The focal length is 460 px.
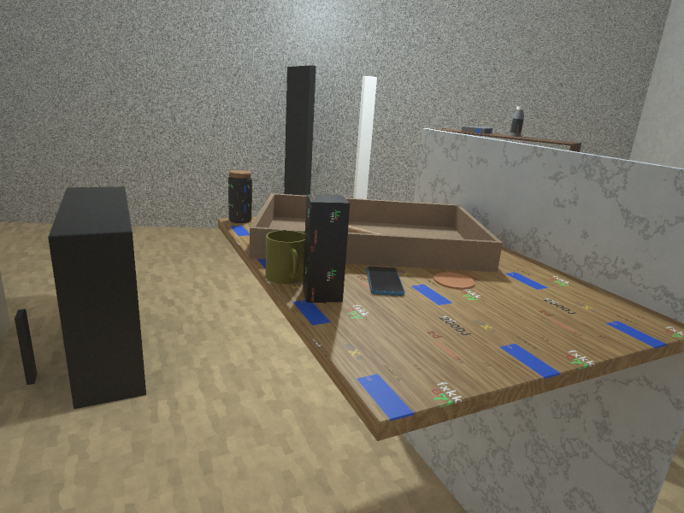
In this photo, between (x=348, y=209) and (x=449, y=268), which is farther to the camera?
(x=449, y=268)

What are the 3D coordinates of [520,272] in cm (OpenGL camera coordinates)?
(43.8, -3.9, -113.8)

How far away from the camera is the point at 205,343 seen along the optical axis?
2.524 metres

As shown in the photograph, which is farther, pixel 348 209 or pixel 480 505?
pixel 480 505

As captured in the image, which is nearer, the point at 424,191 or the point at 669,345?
the point at 669,345

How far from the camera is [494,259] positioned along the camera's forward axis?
3.665ft

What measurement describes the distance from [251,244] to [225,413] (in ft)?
3.869

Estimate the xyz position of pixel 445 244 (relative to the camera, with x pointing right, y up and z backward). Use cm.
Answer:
(24.7, 2.9, -110.2)

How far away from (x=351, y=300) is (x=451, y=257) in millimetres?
326

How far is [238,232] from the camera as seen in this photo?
129.9cm

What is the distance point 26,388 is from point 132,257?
2.760 ft

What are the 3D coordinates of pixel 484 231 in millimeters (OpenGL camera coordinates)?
(369, 65, -1202)

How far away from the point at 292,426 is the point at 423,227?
1044mm

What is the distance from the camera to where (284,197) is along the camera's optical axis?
1.450 m

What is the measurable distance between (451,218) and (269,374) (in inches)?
50.58

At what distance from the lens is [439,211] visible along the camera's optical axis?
1.475 meters

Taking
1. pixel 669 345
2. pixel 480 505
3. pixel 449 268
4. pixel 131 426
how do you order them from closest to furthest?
pixel 669 345 < pixel 449 268 < pixel 480 505 < pixel 131 426

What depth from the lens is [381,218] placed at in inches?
58.22

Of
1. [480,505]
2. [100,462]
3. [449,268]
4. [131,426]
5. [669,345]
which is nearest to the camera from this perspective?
[669,345]

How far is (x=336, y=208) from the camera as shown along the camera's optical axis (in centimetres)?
83.9

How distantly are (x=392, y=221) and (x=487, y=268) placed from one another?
431mm

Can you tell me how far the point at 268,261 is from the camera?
0.976 metres

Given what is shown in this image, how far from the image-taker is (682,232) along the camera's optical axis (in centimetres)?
90.6
